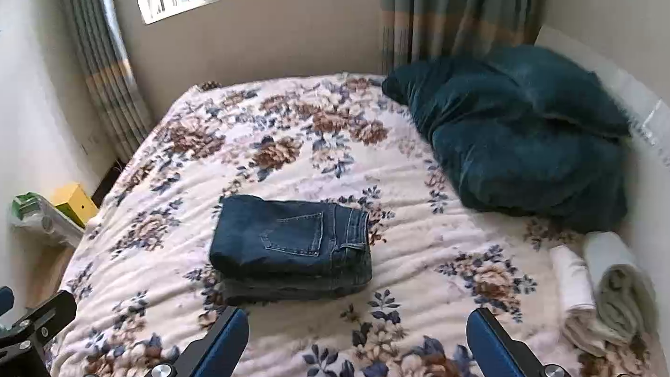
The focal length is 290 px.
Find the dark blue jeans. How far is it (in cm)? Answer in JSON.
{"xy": [273, 250], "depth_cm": 51.2}
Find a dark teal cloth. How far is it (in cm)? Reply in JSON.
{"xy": [525, 130], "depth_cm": 64.4}
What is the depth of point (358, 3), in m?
1.129
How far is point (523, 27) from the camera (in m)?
1.063
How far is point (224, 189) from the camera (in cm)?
76.8
